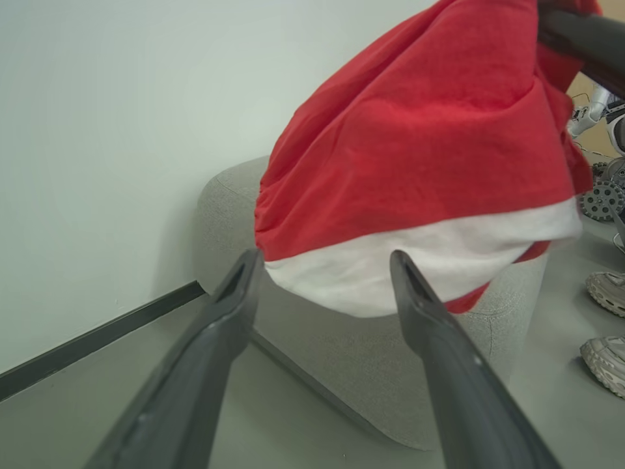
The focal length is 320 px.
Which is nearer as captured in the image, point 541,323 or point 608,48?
point 608,48

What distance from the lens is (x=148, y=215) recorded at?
1.802 feet

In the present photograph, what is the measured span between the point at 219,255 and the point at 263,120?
0.293m

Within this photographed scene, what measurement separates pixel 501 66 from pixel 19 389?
724 mm

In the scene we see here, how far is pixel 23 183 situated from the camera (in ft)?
1.312

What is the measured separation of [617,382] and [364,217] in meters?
0.830

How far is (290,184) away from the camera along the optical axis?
171 millimetres

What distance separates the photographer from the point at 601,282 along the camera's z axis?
88.3 centimetres

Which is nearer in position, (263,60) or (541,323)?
(263,60)

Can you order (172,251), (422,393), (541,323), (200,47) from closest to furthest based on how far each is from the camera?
(422,393)
(200,47)
(172,251)
(541,323)

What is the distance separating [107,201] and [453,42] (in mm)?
518

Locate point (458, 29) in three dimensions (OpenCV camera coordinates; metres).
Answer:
(0.059, -0.082, 0.126)

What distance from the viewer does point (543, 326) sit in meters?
0.773

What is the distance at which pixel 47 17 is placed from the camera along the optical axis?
1.149 ft

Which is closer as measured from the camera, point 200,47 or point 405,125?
point 405,125

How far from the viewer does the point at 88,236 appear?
48.8 centimetres

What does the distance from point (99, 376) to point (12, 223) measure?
0.284 metres

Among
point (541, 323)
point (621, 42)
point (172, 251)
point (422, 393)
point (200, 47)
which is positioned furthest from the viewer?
point (541, 323)

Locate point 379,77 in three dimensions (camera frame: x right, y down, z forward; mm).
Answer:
(30, -69, 140)

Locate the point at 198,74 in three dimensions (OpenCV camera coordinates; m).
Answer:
(-0.177, -0.251, 0.508)

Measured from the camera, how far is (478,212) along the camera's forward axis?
131 millimetres

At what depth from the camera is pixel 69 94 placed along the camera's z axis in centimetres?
39.7

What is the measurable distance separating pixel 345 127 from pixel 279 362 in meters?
0.540
